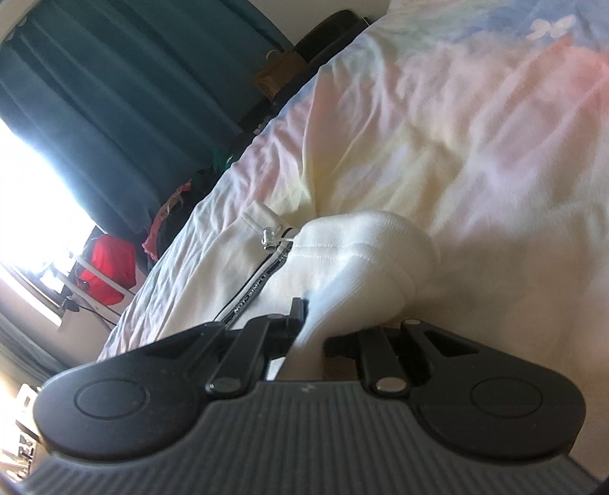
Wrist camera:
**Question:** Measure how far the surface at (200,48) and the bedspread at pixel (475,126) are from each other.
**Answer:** 170.8 cm

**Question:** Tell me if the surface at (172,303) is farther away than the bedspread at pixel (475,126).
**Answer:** yes

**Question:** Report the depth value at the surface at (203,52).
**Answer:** 131.7 cm

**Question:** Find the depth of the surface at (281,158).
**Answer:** 38.8 cm

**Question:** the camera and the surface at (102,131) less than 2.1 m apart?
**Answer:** yes

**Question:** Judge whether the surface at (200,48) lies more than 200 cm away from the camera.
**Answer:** no

